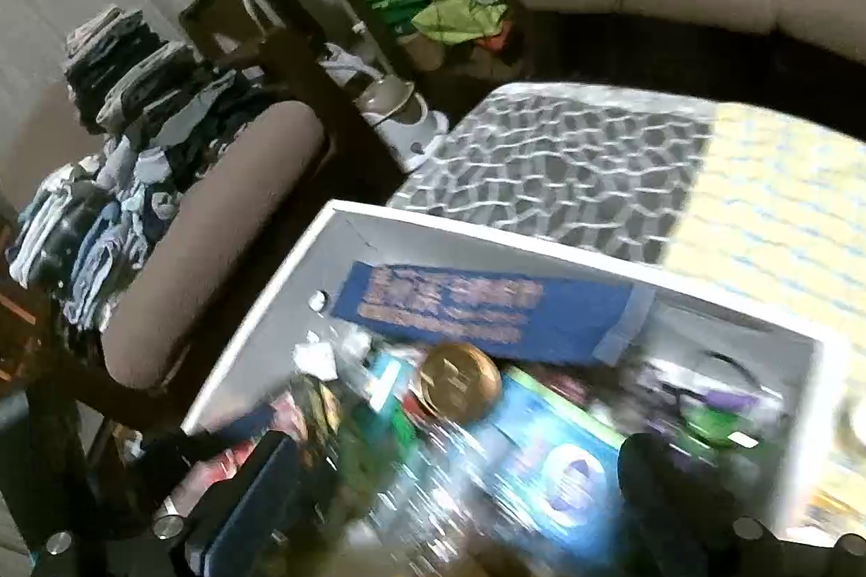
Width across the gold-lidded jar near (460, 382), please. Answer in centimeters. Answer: about 5 cm
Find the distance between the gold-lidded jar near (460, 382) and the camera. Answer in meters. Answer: about 0.25 m
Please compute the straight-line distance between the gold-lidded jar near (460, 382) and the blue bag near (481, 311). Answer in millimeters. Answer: about 49 mm
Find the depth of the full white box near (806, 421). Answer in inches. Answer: about 6 in
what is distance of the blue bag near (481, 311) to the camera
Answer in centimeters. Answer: about 27 cm
